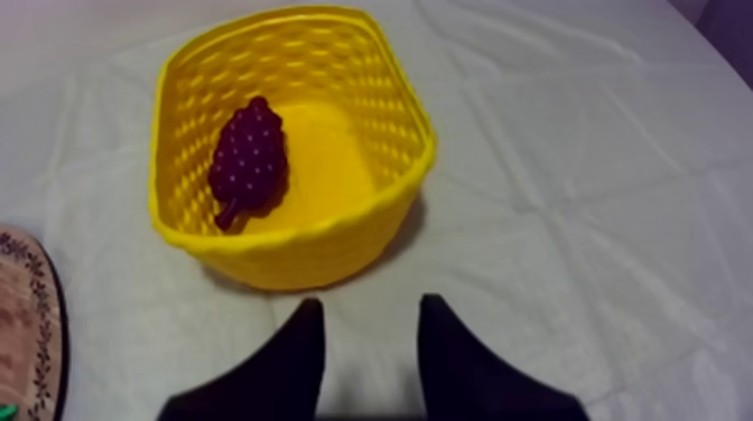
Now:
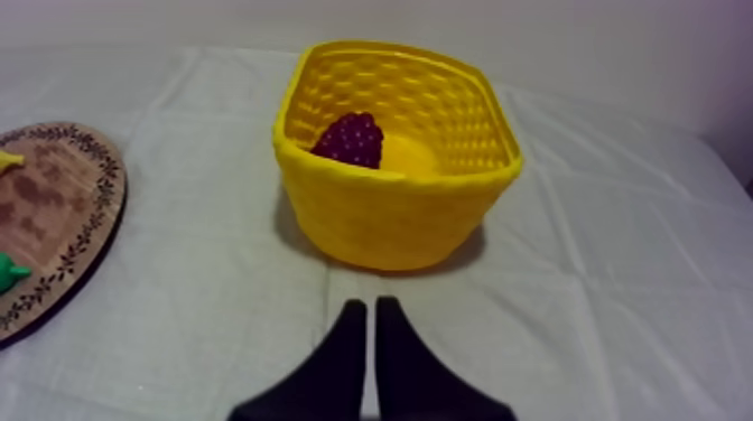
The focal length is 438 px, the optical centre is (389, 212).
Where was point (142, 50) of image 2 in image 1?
[23, 99]
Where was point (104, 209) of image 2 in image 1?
[48, 317]
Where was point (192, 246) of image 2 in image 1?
[137, 323]
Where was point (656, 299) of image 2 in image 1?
[626, 212]
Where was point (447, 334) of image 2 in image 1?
[407, 334]
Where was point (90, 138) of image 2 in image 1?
[6, 236]
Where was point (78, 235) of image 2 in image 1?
[38, 353]
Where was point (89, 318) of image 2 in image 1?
out of view
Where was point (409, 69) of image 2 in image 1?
[286, 33]
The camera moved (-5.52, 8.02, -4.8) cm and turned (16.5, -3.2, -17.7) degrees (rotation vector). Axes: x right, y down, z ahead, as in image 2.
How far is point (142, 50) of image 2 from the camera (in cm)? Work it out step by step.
Same point in image 1: (23, 99)
Lens distortion: too large to triangulate
Depth ≈ 55.5 cm
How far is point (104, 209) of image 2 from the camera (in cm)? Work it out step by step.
Same point in image 1: (48, 317)
Lens distortion: too large to triangulate
Depth ≈ 32.2 cm
